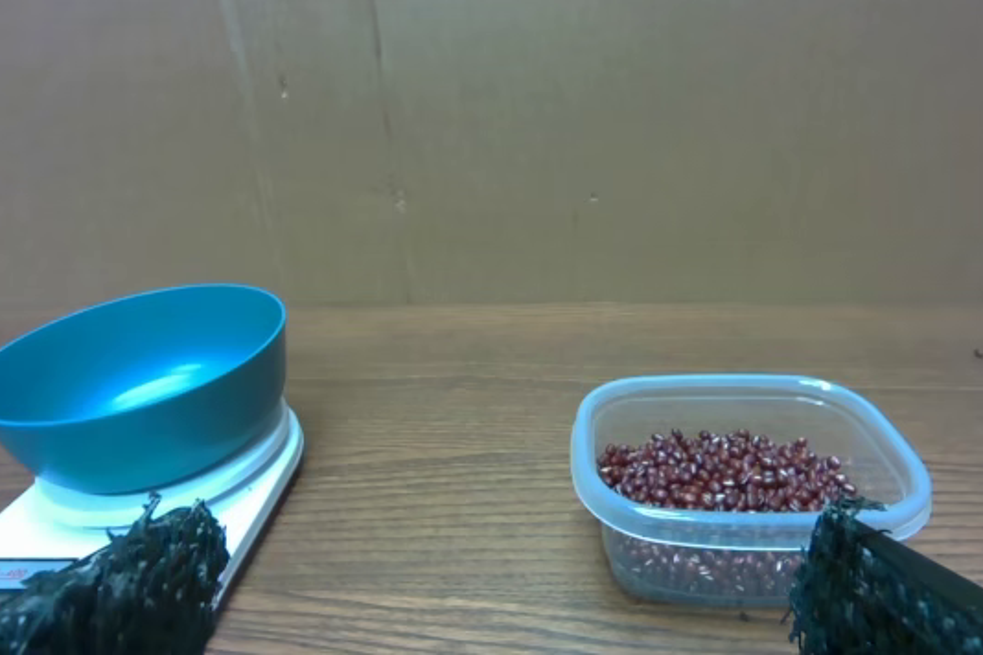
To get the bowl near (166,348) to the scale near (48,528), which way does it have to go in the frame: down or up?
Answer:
down
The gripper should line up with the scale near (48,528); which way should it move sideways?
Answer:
left
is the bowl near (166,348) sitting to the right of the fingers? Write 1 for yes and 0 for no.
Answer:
0
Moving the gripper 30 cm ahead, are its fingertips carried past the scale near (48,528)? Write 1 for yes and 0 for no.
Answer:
1
